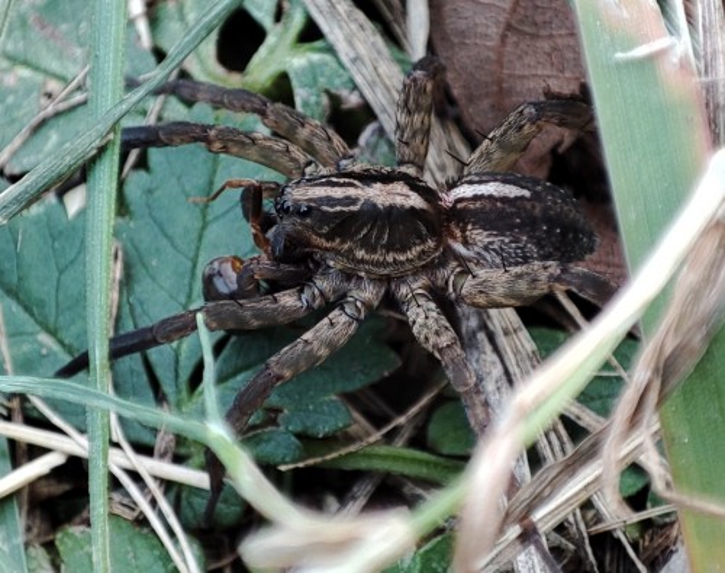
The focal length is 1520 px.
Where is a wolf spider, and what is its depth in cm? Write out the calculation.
Location: (376, 237)
Endpoints: (63, 372), (580, 215)
Size in the image = √((580 - 63)² + (372 - 215)²) = 540 px
Physical size ≈ 2.6 cm
Distance = focal length × physical size / size in the image = 1520 × 2.6 / 540 = 7.3 cm
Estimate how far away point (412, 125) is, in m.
0.076
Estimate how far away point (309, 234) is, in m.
0.073
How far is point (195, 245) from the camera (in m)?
0.074
